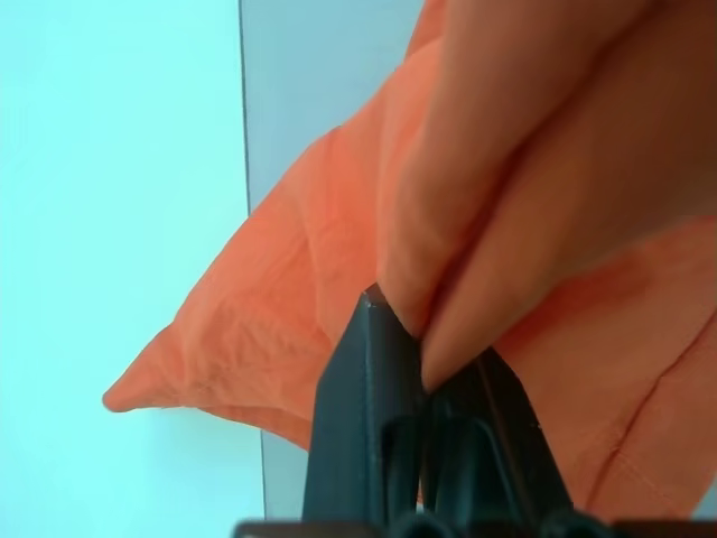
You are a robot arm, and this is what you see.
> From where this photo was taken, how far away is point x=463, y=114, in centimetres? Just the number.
8.7
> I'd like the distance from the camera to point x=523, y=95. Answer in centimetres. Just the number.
7.4
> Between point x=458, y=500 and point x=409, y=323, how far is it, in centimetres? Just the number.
2.7
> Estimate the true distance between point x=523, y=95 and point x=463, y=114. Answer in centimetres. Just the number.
1.4
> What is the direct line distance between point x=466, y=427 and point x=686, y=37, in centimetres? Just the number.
9.0
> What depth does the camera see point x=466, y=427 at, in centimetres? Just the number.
6.3
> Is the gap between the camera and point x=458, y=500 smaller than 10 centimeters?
Yes.
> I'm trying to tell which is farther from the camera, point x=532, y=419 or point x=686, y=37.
point x=686, y=37
